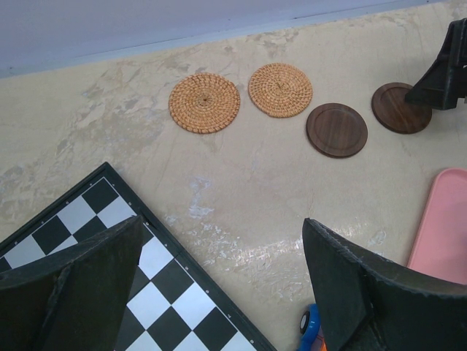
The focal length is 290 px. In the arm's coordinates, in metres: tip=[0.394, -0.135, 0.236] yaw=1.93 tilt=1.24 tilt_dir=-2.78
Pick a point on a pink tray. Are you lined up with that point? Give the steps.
Pink tray: pixel (438, 256)
Spot straight below the gripper: (231, 267)
Error right in the image ≈ 0.261 m
Error up in the image ≈ 0.011 m
Image right, in the arm's axes = (cos(yaw), sin(yaw)) = (cos(1.93), sin(1.93)) = (-0.352, 0.936)
Image up, in the arm's axes = (-sin(yaw), cos(yaw)) = (-0.936, -0.352)
Move = error right × image right + error up × image up = 0.261 × (-0.352, 0.936) + 0.011 × (-0.936, -0.352) = (-0.102, 0.240) m
Target = tip + move = (0.394, -0.135) + (-0.102, 0.240) = (0.292, 0.105) m
Distance to move = √((-0.102)² + 0.240²) = 0.261 m
Lined up (within 0.02 m)? 0.261 ≥ 0.02, so no
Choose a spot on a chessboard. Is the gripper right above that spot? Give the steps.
Chessboard: pixel (177, 311)
Spot straight below the gripper: (231, 267)
Error right in the image ≈ -0.060 m
Error up in the image ≈ -0.048 m
Image right, in the arm's axes = (cos(yaw), sin(yaw)) = (cos(1.93), sin(1.93)) = (-0.352, 0.936)
Image up, in the arm's axes = (-sin(yaw), cos(yaw)) = (-0.936, -0.352)
Move = error right × image right + error up × image up = -0.060 × (-0.352, 0.936) + (-0.048) × (-0.936, -0.352) = (0.066, -0.039) m
Target = tip + move = (0.394, -0.135) + (0.066, -0.039) = (0.460, -0.174) m
Distance to move = √(0.066² + (-0.039)²) = 0.077 m
Lined up (within 0.02 m)? 0.077 ≥ 0.02, so no
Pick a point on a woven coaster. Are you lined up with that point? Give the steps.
Woven coaster: pixel (205, 100)
Spot straight below the gripper: (231, 267)
Error right in the image ≈ -0.041 m
Error up in the image ≈ 0.240 m
Image right, in the arm's axes = (cos(yaw), sin(yaw)) = (cos(1.93), sin(1.93)) = (-0.352, 0.936)
Image up, in the arm's axes = (-sin(yaw), cos(yaw)) = (-0.936, -0.352)
Move = error right × image right + error up × image up = -0.041 × (-0.352, 0.936) + 0.240 × (-0.936, -0.352) = (-0.210, -0.123) m
Target = tip + move = (0.394, -0.135) + (-0.210, -0.123) = (0.184, -0.258) m
Distance to move = √((-0.210)² + (-0.123)²) = 0.243 m
Lined up (within 0.02 m)? 0.243 ≥ 0.02, so no
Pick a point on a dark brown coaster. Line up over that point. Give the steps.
Dark brown coaster: pixel (336, 128)
Spot straight below the gripper: (231, 267)
Error right in the image ≈ 0.152 m
Error up in the image ≈ 0.192 m
Image right, in the arm's axes = (cos(yaw), sin(yaw)) = (cos(1.93), sin(1.93)) = (-0.352, 0.936)
Image up, in the arm's axes = (-sin(yaw), cos(yaw)) = (-0.936, -0.352)
Move = error right × image right + error up × image up = 0.152 × (-0.352, 0.936) + 0.192 × (-0.936, -0.352) = (-0.233, 0.075) m
Target = tip + move = (0.394, -0.135) + (-0.233, 0.075) = (0.161, -0.060) m
Distance to move = √((-0.233)² + 0.075²) = 0.245 m
Already lined up (within 0.02 m)? 0.245 ≥ 0.02, so no
